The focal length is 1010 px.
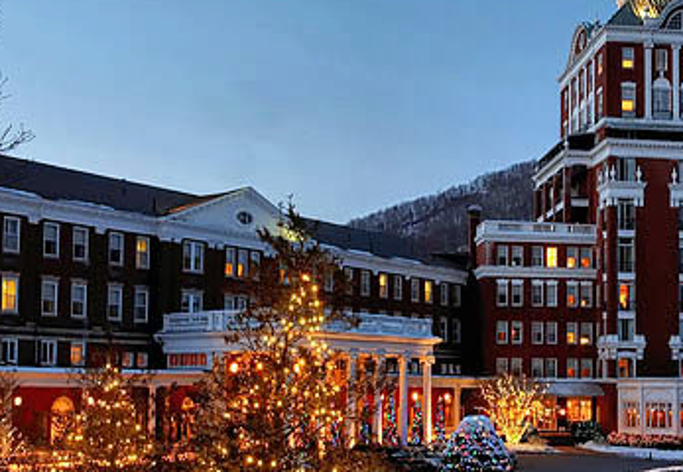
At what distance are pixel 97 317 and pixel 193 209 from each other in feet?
26.4

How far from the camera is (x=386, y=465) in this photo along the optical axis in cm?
1371

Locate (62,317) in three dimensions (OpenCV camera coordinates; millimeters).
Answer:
(-13398, 3976, 50732)

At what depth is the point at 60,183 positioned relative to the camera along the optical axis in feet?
176

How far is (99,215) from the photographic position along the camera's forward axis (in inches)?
2057

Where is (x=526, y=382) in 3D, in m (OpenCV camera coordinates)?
(11.81, 9.38, 63.86)

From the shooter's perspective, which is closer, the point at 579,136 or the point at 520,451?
the point at 520,451

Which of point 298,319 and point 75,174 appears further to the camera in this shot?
point 75,174

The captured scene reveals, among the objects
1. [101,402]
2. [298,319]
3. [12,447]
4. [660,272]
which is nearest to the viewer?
[298,319]

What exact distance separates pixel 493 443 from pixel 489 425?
1.43 feet

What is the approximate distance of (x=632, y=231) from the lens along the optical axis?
66.1 meters

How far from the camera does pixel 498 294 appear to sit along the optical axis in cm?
7116

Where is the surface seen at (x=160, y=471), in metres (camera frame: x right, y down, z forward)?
(-3.13, 4.11, 18.02)

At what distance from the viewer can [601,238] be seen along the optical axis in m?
68.7

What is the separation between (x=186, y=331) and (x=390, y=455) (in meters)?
14.7

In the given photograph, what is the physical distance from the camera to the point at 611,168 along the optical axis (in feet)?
218

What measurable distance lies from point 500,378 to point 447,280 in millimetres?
13666

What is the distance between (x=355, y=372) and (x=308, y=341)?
36.0m

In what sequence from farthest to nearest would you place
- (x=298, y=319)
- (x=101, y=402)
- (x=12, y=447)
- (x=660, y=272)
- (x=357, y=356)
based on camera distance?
(x=660, y=272) > (x=357, y=356) > (x=12, y=447) > (x=101, y=402) > (x=298, y=319)

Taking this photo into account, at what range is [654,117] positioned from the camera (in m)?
68.2

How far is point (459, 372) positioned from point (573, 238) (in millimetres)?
12862

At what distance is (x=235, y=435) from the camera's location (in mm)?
13365

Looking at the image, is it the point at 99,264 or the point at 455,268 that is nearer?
the point at 99,264
